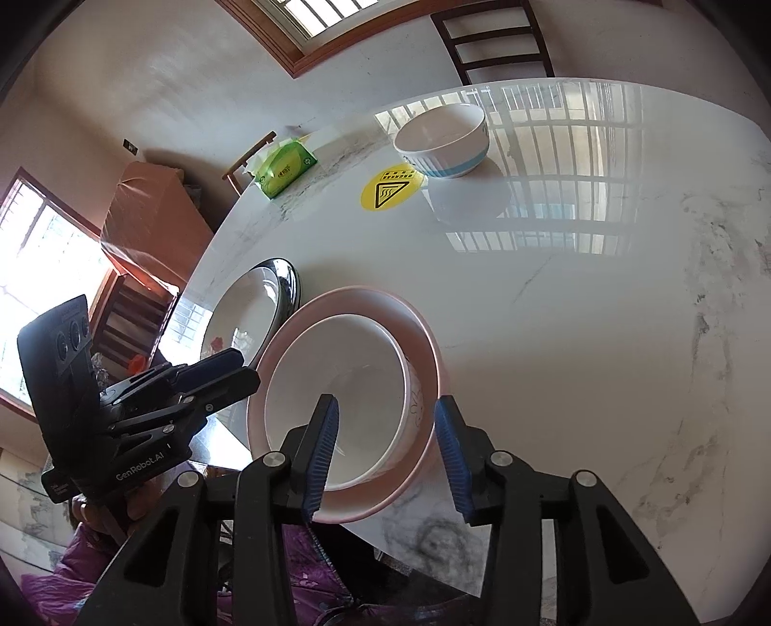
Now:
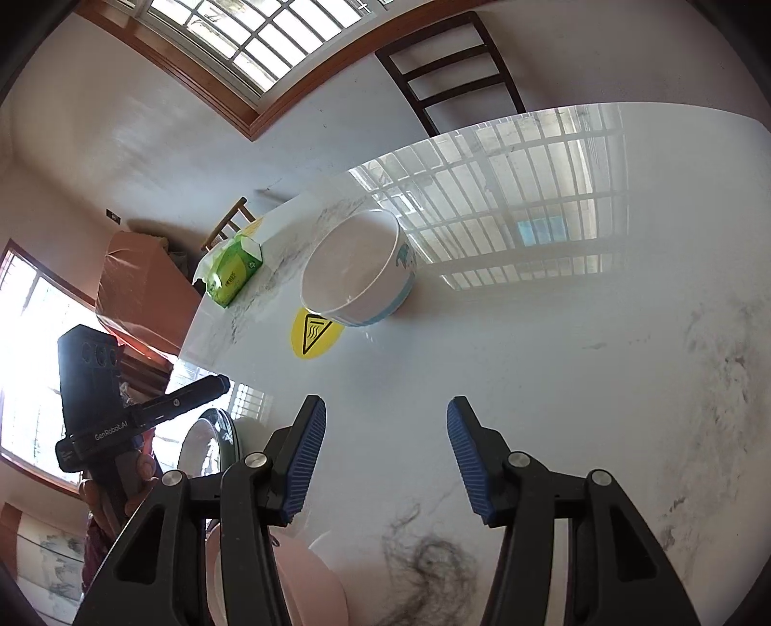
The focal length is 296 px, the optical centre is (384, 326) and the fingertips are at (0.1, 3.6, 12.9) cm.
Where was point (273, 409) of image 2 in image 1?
[341, 256]
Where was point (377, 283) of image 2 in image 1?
[463, 140]
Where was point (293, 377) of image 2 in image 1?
[363, 227]
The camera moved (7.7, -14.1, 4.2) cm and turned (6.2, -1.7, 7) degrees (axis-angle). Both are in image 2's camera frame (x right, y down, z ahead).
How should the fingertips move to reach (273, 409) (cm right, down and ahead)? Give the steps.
Match in image 1: (341, 256)
Lens distortion: too large to triangulate
Depth ≈ 31.8 cm
Right of the camera ≈ -12.8 cm
Down from the camera ≈ 9.6 cm
Offset = (right, down, depth) - fingertips = (-12.8, 9.6, 31.8) - (0.1, 3.6, 12.9) = (-12.9, 6.0, 18.9) cm
Between the fingers? no
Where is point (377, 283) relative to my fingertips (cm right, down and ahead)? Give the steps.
Match in image 1: (463, 140)
Lens distortion: too large to triangulate
Depth ≈ 21.6 cm
Right of the camera = (x - centre x) * depth / focal length = (377 - 384) * 21.6 / 296 = -0.5 cm
Down from the camera = (y - centre y) * depth / focal length = (283 - 326) * 21.6 / 296 = -3.1 cm
Offset = (right, down, depth) - fingertips = (-0.5, -3.1, 21.6) - (0.1, 3.6, 12.9) = (-0.6, -6.7, 8.7) cm
Between the fingers? no
